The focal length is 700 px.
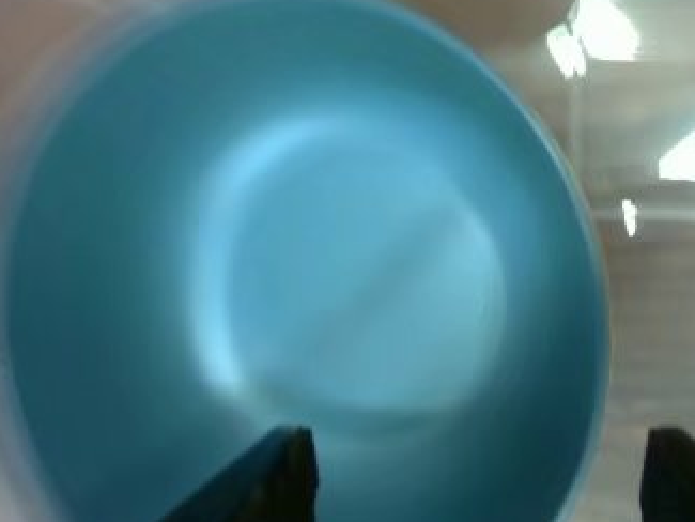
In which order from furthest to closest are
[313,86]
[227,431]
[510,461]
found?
[227,431] > [313,86] > [510,461]

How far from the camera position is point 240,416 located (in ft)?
0.744

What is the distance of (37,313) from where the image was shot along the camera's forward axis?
0.682 ft

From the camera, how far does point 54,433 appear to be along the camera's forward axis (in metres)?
0.203

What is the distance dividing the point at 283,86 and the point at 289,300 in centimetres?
6.7

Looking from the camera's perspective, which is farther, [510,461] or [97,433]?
[97,433]

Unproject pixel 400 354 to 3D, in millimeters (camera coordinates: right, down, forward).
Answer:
(17, 28, 213)

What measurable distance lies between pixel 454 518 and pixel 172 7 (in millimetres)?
151

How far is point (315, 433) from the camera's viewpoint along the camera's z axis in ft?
0.721

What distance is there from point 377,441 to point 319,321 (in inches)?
1.60

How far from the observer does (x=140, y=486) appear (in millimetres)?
207

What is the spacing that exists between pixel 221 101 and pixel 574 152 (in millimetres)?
113

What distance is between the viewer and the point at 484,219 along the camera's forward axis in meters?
0.197

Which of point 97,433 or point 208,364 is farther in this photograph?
point 208,364

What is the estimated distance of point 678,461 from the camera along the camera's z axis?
77 mm

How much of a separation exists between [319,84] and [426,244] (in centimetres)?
5.6

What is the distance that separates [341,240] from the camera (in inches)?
8.60

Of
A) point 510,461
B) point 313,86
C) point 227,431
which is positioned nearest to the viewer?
point 510,461

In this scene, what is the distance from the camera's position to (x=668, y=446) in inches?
3.20

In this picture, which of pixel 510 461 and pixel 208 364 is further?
pixel 208 364

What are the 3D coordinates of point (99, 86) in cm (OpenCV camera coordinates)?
(-6.7, -4.8, 20.0)

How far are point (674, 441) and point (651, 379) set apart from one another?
0.489ft

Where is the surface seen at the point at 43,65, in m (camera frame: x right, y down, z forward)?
(-0.125, -0.083, 0.310)
